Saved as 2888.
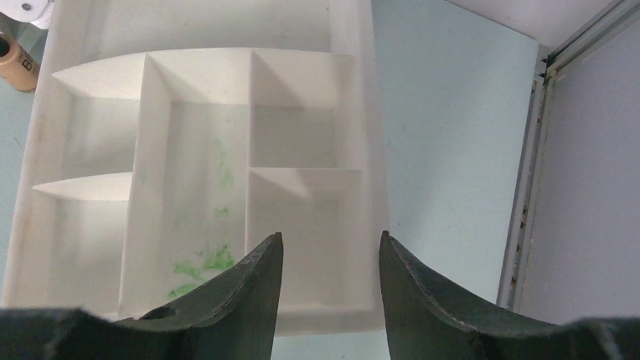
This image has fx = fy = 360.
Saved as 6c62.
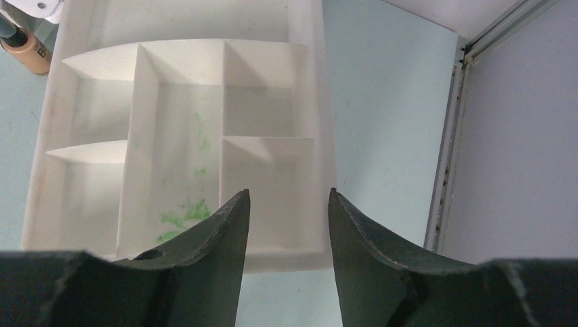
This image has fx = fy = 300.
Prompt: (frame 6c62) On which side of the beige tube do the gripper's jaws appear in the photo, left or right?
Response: Right

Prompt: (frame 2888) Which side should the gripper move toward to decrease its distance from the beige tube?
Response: Left

